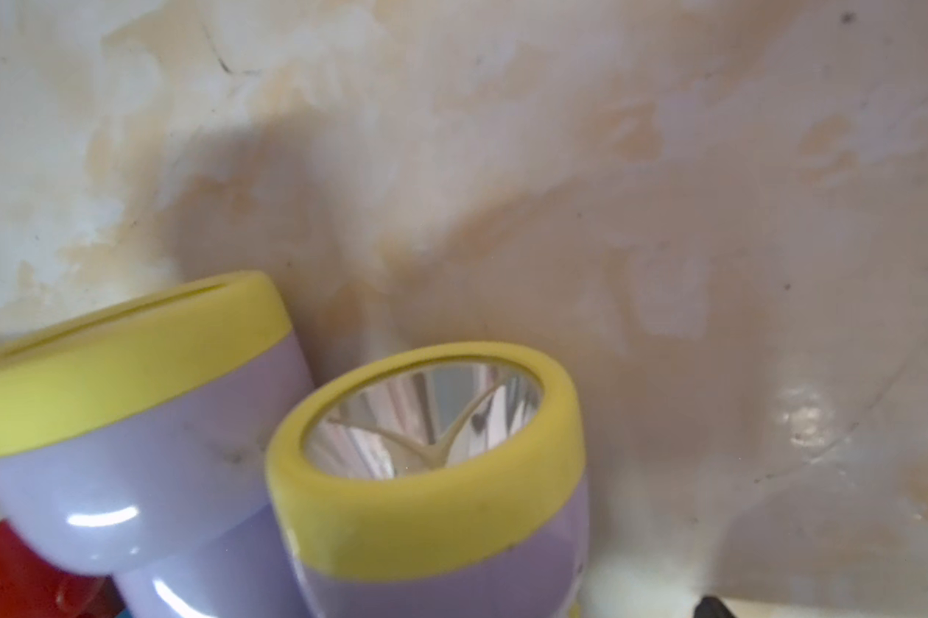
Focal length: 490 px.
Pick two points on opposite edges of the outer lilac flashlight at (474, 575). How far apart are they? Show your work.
Physical size ≈ 3.9 cm
Edges: (299, 579), (582, 574)
Size in pixels = √((582 − 299)² + (579 − 574)²) = 283 px
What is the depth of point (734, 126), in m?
0.077
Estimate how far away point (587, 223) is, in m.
0.086
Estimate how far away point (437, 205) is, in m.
0.091
